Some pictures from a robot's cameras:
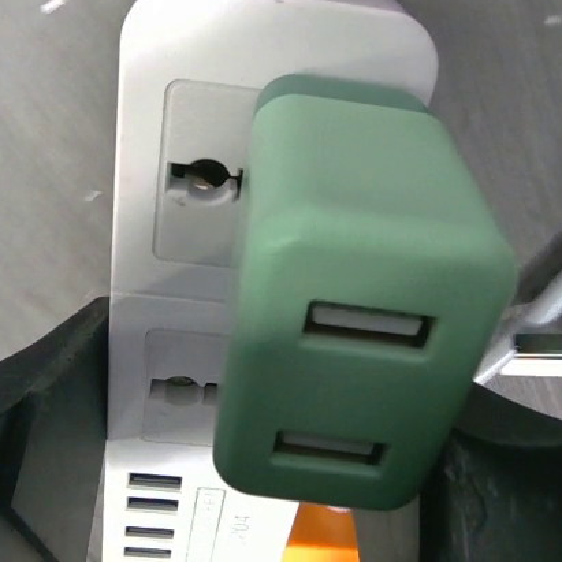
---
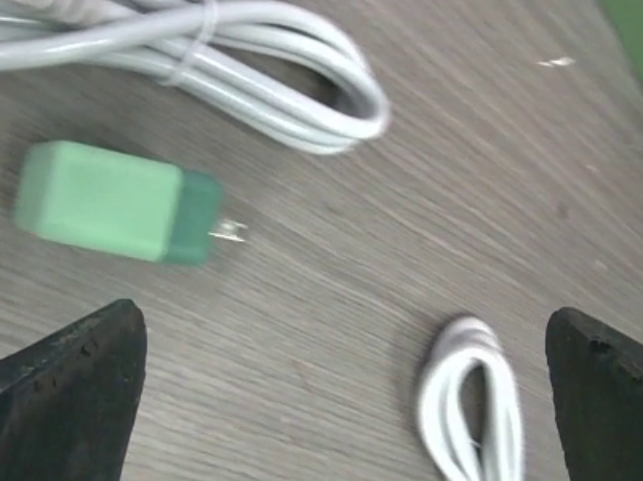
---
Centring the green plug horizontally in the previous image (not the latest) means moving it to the left.
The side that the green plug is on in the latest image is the left.
